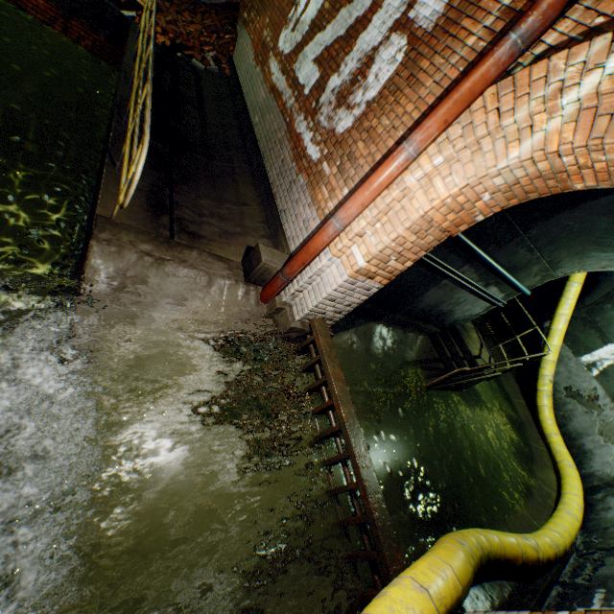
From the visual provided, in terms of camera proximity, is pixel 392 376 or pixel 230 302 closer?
pixel 230 302

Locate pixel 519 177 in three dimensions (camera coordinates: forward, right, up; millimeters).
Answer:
(2680, 1855, 1135)

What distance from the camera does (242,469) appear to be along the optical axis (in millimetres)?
3188

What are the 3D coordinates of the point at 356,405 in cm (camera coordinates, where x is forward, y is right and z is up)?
(498, 80, -160)

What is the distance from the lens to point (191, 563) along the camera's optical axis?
2.55 m

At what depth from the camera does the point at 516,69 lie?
2613mm

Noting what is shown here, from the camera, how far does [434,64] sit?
328 cm

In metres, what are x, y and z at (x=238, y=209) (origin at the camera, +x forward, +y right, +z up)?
(5.04, -1.13, 1.60)

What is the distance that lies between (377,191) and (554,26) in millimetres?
1786

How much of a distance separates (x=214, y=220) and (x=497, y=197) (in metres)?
3.68

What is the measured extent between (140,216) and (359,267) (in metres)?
2.88

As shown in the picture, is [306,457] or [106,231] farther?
[306,457]

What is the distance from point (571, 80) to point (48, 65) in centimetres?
1079

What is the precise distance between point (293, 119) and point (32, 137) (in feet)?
27.7

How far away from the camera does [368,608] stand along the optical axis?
228cm

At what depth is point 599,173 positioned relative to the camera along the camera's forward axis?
7.97 ft

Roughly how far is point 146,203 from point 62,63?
6963mm

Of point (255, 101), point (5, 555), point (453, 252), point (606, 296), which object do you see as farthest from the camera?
point (606, 296)

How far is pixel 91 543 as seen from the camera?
2.37 metres

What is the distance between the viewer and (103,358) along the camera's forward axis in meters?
2.80

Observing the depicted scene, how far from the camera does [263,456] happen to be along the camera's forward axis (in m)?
3.43

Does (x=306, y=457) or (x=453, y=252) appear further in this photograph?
(x=453, y=252)

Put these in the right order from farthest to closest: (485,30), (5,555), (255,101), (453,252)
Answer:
(255,101), (453,252), (485,30), (5,555)
